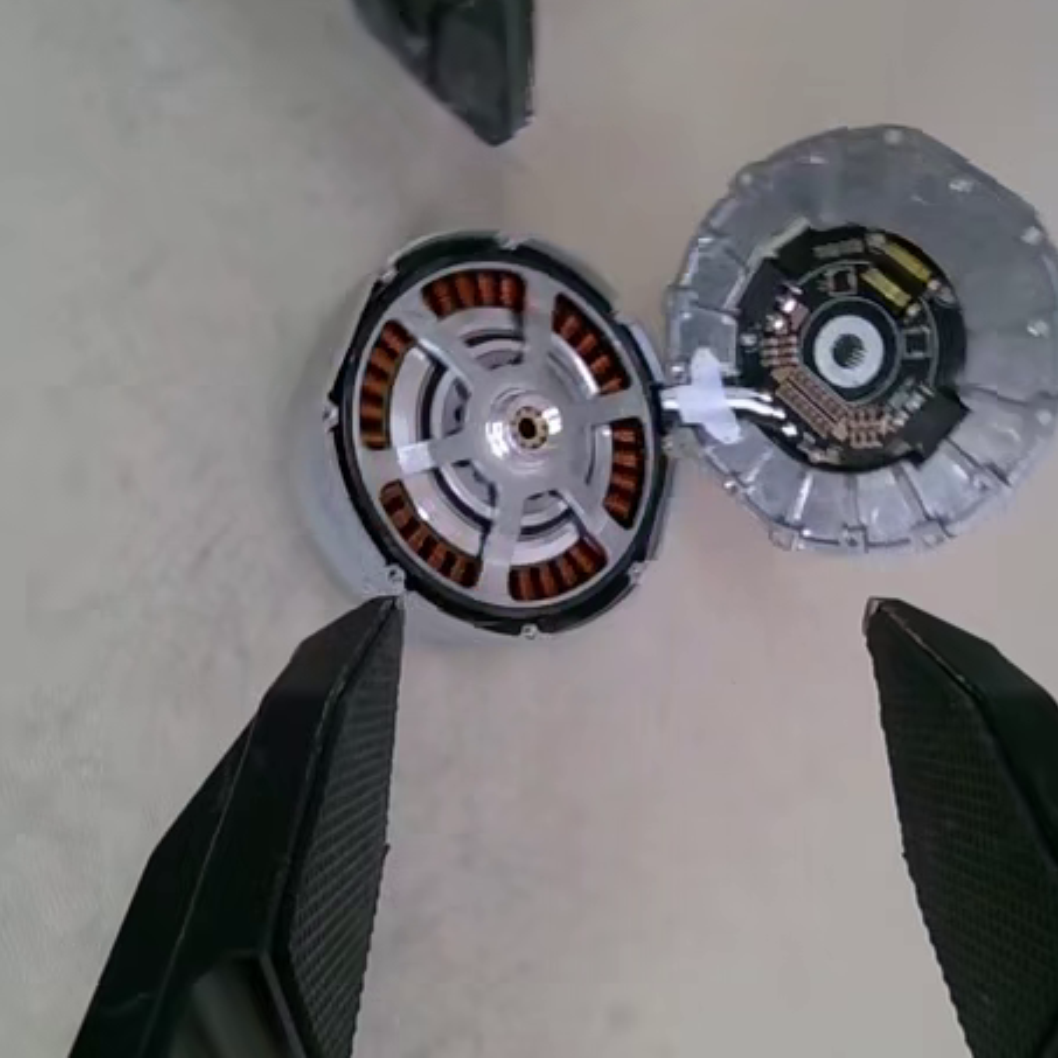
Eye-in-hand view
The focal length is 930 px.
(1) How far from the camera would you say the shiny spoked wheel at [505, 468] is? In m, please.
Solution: Around 0.204 metres
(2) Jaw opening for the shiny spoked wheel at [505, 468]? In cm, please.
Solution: Around 7.3 centimetres
